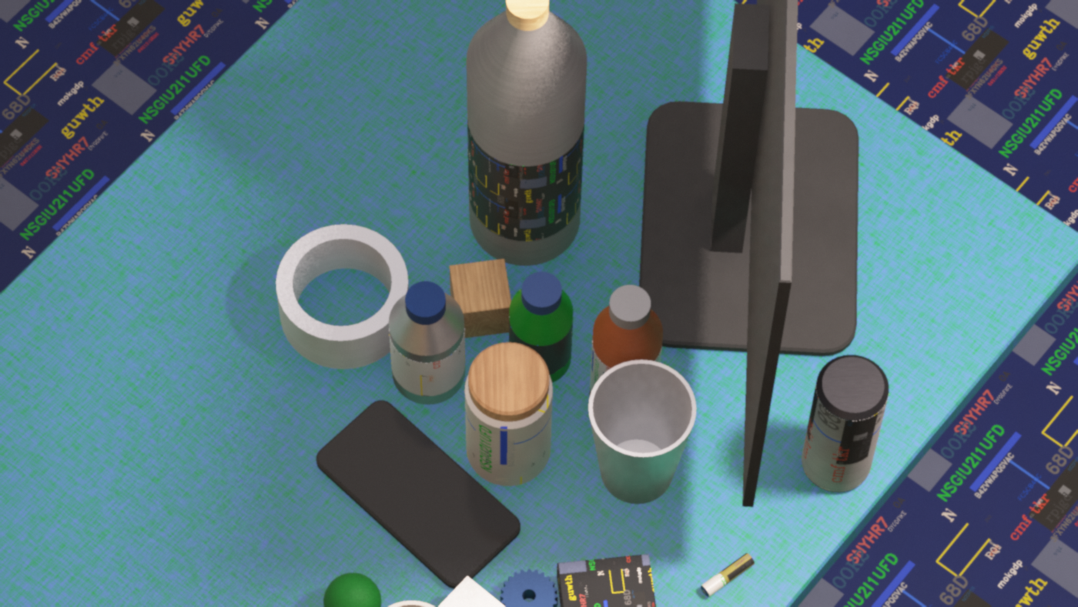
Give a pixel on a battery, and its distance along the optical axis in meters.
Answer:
(728,575), 2.358 meters

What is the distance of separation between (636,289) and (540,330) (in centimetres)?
9.5

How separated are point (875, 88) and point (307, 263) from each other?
1231 millimetres

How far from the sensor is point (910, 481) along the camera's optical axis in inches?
130.28

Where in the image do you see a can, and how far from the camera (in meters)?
(845, 423), 2.291 meters

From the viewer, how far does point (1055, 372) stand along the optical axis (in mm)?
3370

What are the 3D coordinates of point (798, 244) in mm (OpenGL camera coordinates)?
(204, 46, -2489)

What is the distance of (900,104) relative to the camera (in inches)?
138.73

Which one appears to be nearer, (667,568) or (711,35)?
(667,568)

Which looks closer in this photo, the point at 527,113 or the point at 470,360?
the point at 527,113

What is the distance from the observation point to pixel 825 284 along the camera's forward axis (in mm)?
2473

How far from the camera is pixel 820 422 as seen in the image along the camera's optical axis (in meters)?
2.31

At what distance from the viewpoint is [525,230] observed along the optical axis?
8.002ft

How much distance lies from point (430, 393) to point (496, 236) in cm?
13.8

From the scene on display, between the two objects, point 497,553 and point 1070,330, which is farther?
point 1070,330

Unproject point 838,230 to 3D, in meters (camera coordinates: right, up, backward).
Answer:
(0.236, 0.057, -2.496)

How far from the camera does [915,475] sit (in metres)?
3.31

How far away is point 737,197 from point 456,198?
24.2 centimetres

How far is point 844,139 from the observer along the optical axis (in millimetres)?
2535
